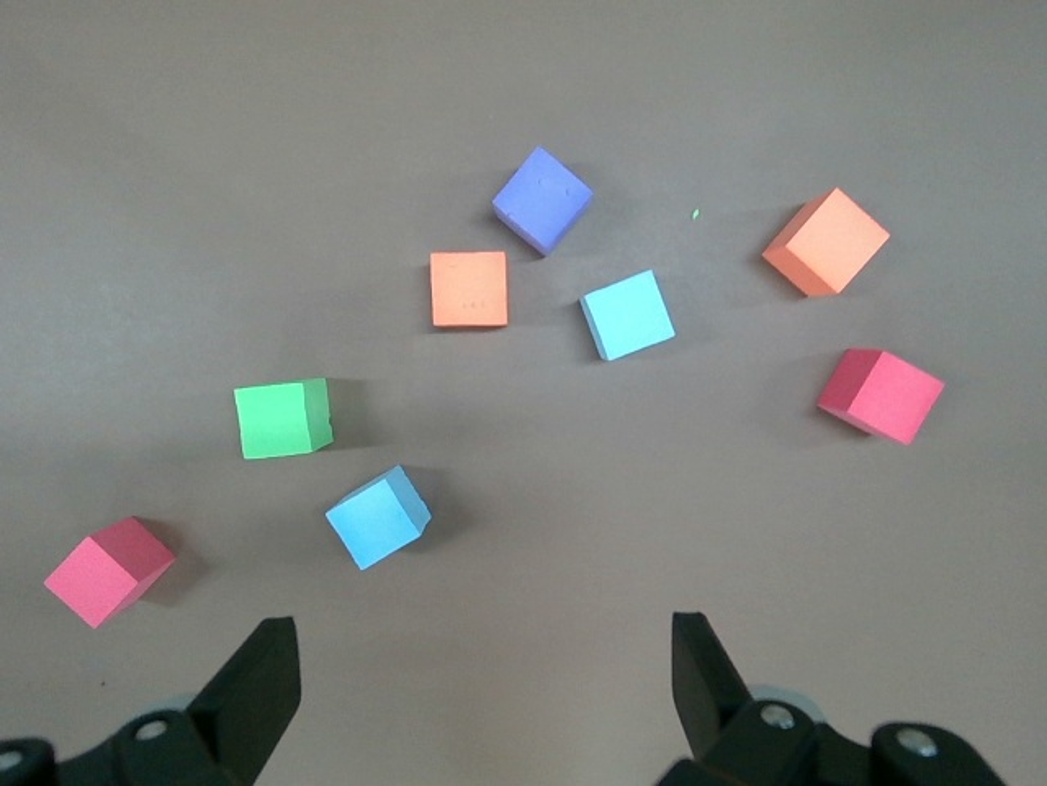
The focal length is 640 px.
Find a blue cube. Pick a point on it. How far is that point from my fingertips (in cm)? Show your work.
Where the fingertips would meet: at (485, 626), depth ≈ 16.4 cm
Blue cube: at (543, 197), depth ≈ 51.7 cm
Forward = object depth - fingertip depth = 51.7 - 16.4 = 35.3 cm
Right of the fingertips ≈ 2.4 cm
Down from the fingertips ≈ -22.2 cm
Straight-line distance = sqrt(forward^2 + right^2 + down^2) = sqrt(35.3^2 + 2.4^2 + (-22.2)^2) = 41.8 cm
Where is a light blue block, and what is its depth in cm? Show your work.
Position in the image: (627, 315)
Edge pixels: (590, 330), (662, 303)
Apparent size = sqrt((662 - 590)^2 + (330 - 303)^2) = 77 px
Physical size ≈ 6.3 cm
Depth = focal length * physical size / apparent size = 640 * 6.3 / 77 = 52.4 cm
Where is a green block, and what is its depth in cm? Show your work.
Position in the image: (285, 418)
Edge pixels: (239, 425), (329, 413)
Apparent size = sqrt((329 - 239)^2 + (425 - 413)^2) = 91 px
Physical size ≈ 7.5 cm
Depth = focal length * physical size / apparent size = 640 * 7.5 / 91 = 52.7 cm
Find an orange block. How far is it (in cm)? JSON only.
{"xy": [830, 238], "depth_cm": 51.3}
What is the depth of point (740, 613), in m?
0.604
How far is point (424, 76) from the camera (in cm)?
56.0
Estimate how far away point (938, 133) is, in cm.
55.9
